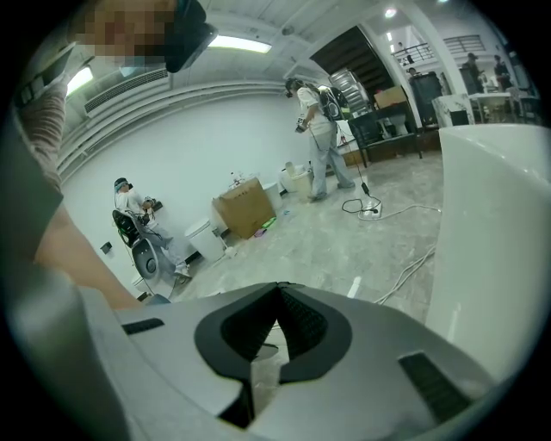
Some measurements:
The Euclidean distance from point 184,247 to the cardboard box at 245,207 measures 131.1 cm.
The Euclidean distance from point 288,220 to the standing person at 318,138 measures 101.9 cm.
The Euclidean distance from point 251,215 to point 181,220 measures 122.8 cm.
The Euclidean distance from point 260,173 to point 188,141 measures 142.8 cm.
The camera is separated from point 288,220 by 159.2 cm.
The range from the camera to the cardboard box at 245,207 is 160.1 cm.
